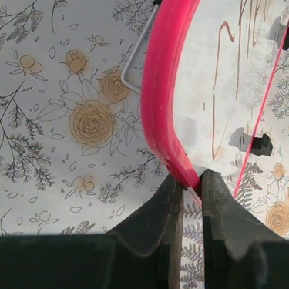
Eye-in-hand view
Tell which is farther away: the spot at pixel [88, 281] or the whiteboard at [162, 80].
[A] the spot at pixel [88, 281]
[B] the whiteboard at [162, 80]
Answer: [B] the whiteboard at [162, 80]
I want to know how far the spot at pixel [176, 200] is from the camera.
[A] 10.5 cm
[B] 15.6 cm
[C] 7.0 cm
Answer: [A] 10.5 cm
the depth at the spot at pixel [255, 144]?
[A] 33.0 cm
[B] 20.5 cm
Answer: [A] 33.0 cm
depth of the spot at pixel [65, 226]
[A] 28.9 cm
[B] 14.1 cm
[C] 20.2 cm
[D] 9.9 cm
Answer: [A] 28.9 cm
